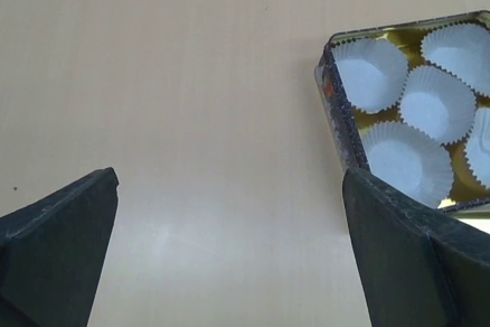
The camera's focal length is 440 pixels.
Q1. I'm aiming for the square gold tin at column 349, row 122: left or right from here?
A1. Right.

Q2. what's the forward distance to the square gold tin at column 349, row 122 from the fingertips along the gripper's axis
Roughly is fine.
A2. 15 centimeters.

